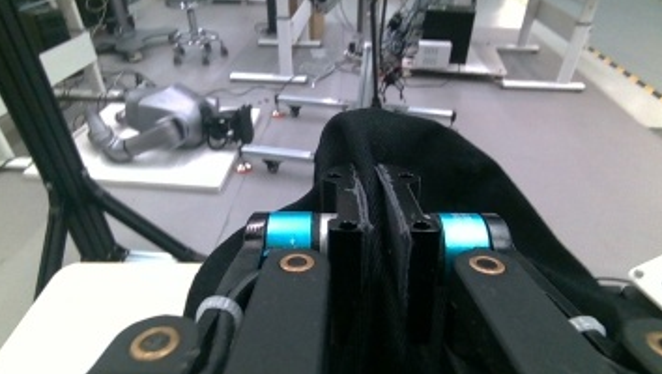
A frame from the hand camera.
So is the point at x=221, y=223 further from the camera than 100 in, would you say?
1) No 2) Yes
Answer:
1) No
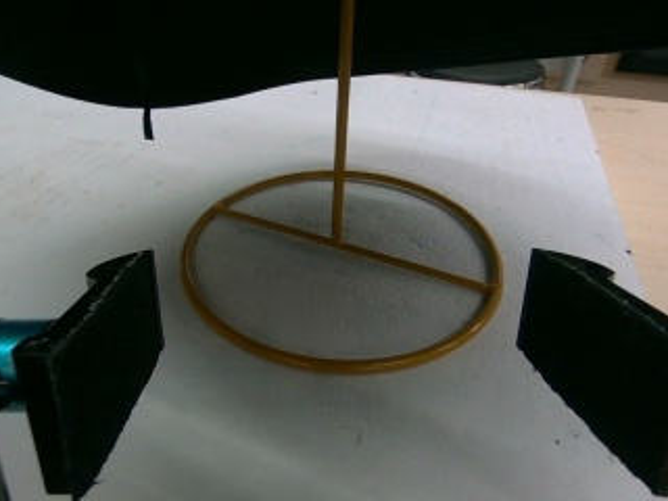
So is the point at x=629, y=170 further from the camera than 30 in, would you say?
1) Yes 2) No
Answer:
2) No
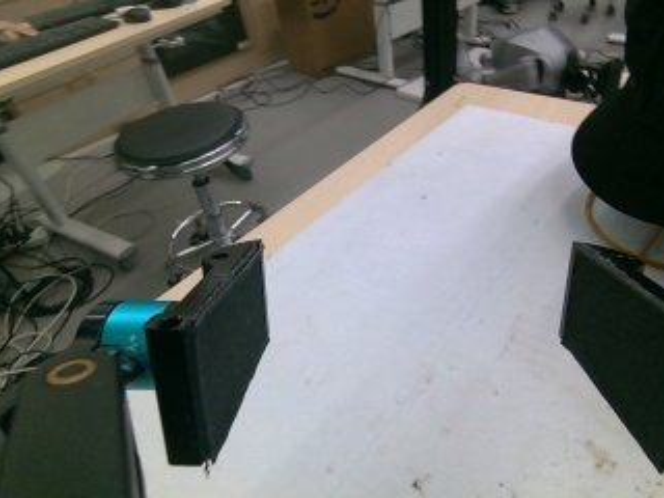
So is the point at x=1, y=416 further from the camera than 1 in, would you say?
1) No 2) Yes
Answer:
2) Yes
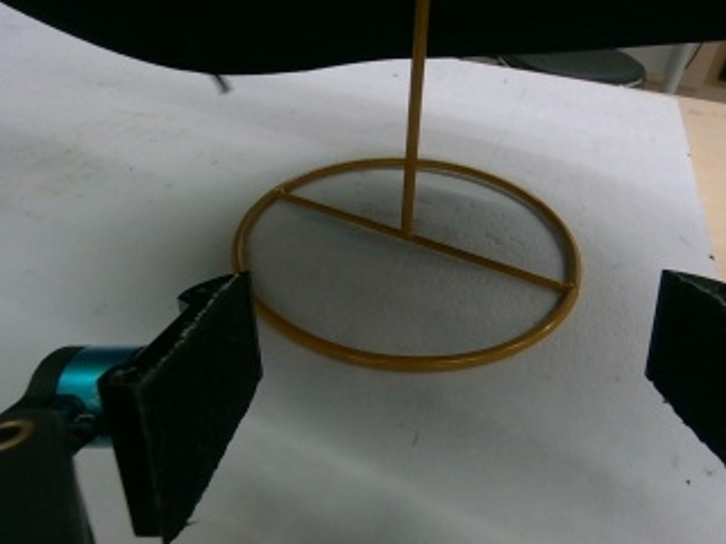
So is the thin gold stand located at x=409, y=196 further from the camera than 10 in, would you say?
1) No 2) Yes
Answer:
1) No
